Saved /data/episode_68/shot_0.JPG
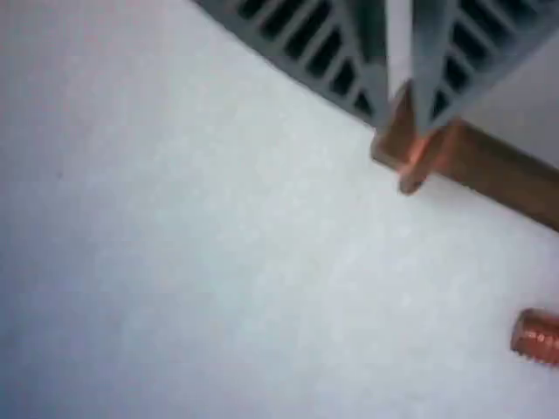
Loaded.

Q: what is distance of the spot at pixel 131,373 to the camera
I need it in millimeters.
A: 149 mm
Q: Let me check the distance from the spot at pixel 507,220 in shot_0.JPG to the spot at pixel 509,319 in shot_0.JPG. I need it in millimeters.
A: 39 mm
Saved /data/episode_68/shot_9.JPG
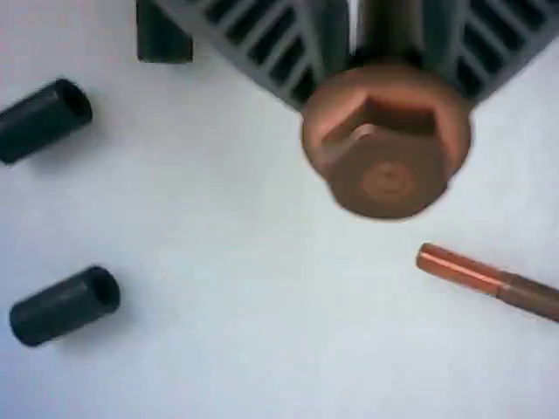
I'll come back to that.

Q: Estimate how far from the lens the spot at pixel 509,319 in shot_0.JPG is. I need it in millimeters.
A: 151 mm
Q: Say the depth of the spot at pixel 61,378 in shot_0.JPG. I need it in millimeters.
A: 149 mm
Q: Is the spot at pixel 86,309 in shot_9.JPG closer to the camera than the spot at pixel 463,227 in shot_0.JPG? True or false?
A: False
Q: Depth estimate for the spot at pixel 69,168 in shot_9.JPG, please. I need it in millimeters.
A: 258 mm
